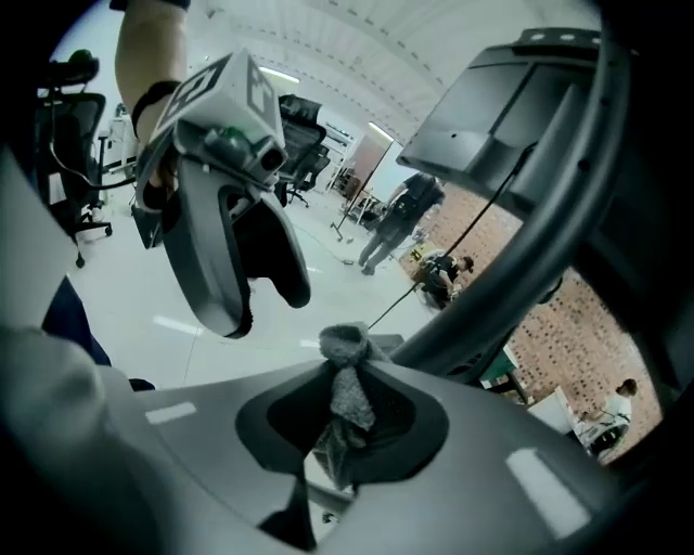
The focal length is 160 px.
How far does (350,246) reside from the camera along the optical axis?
2.72 meters

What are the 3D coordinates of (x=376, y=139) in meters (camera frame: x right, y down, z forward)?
(0.879, -4.186, 4.023)

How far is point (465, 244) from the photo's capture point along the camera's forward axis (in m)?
2.62

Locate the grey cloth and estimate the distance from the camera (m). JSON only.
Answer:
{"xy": [347, 379], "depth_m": 0.090}

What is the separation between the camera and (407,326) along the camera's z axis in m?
1.89

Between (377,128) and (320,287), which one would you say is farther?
(377,128)

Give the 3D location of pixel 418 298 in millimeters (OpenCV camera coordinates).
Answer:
(1190, 346, 2632)

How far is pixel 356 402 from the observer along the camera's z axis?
0.08m

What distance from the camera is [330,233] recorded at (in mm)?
2711

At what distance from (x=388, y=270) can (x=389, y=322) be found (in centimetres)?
126.0

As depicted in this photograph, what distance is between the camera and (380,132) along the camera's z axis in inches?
146.57

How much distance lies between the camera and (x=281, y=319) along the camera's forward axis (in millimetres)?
1014

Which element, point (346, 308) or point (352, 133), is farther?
point (352, 133)

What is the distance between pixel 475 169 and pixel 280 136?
31.6 centimetres

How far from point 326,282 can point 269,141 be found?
5.186ft

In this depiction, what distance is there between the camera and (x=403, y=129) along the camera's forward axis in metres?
3.25

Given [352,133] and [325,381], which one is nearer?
[325,381]

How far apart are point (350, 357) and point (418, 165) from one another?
464 millimetres
